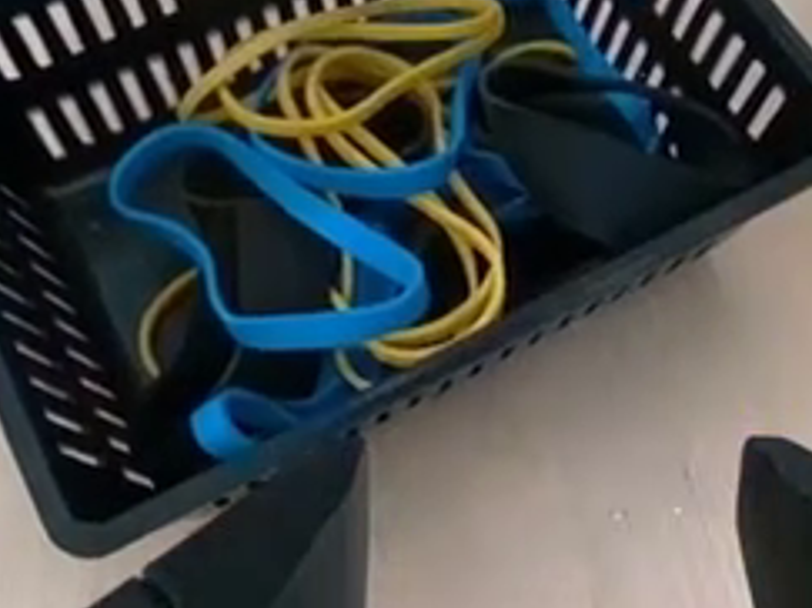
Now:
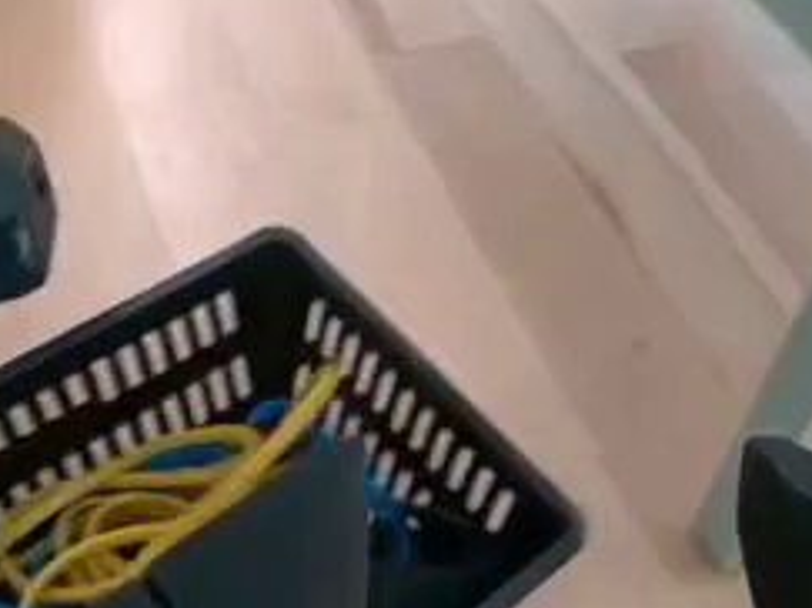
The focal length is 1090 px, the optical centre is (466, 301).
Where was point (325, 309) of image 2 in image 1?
out of view
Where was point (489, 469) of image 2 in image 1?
[760, 62]
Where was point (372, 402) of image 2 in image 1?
out of view
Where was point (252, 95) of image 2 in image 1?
out of view
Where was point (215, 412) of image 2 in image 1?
out of view
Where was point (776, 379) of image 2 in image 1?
out of view
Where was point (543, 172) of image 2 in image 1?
out of view
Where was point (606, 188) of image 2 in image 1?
out of view
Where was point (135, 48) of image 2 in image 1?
out of view
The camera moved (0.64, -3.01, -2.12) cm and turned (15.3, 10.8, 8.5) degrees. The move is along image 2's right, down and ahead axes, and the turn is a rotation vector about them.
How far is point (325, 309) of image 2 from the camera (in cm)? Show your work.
Same point in image 1: out of view, so can't triangulate
Estimated depth ≈ 26.6 cm
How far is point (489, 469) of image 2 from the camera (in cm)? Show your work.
Same point in image 1: (760, 62)
Lens distortion: small
Corrected for the turn = (760, 62) rotated by (-15.3, -10.8, -8.5) degrees = (528, 336)
Parallax in y = 336 − 469 = -133 px
Pixels from centre = 336 − 301 = 35 px
Depth = (focal length × move down − pixels from centre × move ahead) / parallax = (1090 × (-3.01) − 35 × (-2.12)) / (-133) = (-3280.9 − (-74.2)) / (-133) = -3206.7 / (-133) = 24.1 cm
